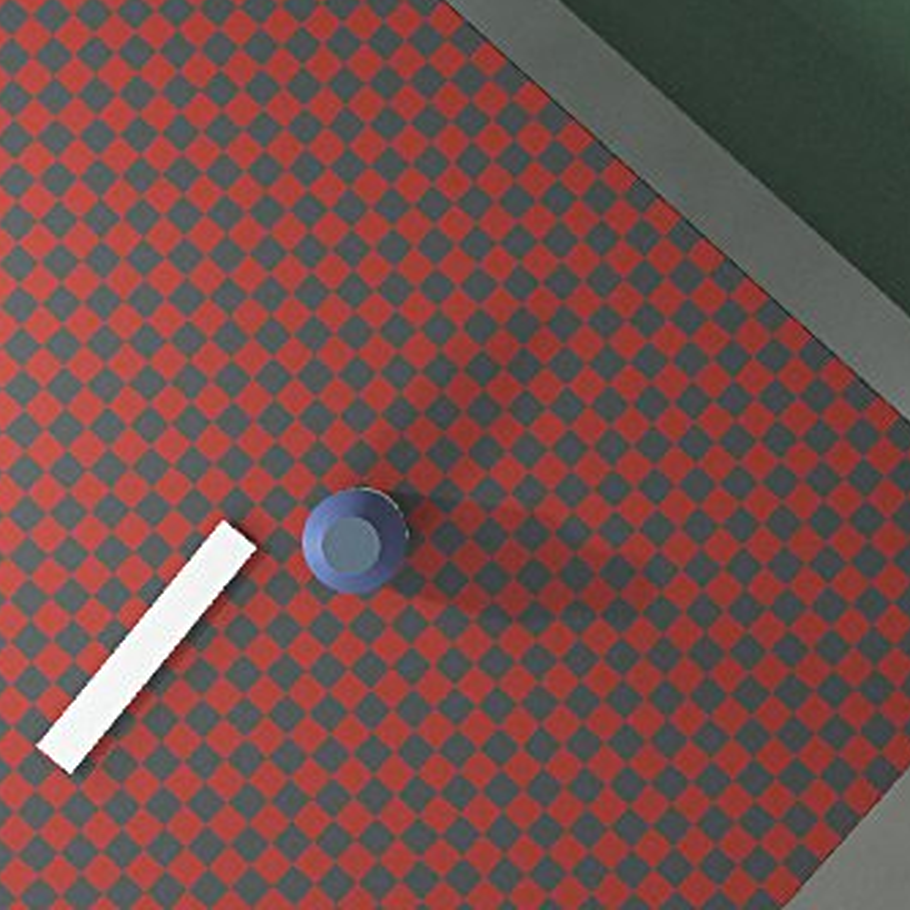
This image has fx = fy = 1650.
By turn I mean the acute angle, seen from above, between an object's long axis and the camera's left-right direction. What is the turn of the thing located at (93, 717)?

51 deg

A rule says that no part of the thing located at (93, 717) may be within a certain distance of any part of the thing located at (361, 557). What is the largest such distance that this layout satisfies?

3 cm

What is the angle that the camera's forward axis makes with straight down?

1 deg

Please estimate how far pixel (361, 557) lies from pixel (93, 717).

24 cm

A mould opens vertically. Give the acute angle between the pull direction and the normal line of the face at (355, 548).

0 deg

